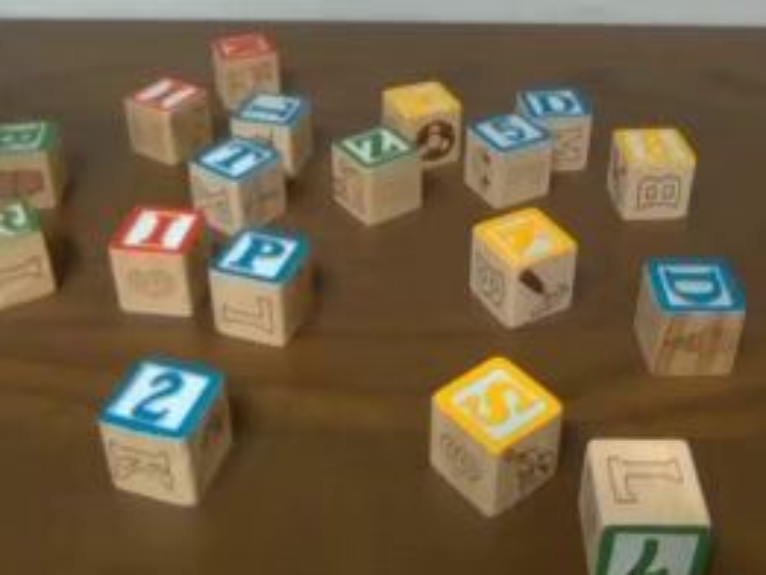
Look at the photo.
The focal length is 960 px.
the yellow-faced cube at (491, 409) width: 4 cm
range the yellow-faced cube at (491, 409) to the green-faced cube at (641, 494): 5 cm
